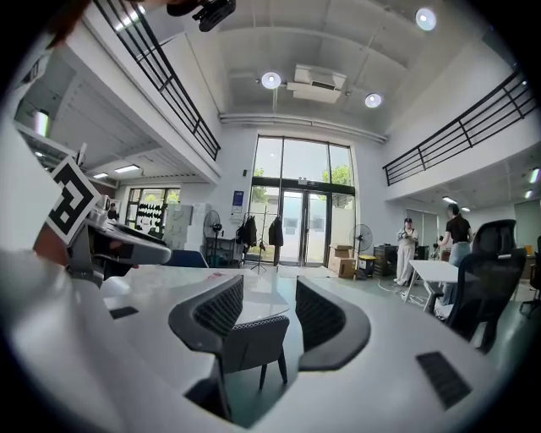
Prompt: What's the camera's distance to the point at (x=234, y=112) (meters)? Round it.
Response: 4.02

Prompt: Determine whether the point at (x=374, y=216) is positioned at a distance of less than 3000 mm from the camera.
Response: no

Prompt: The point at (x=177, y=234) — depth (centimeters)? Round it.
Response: 327

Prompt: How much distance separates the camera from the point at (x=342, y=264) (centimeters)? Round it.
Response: 294

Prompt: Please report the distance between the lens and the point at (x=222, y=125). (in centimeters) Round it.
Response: 413

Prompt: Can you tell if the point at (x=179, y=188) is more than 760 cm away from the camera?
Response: no

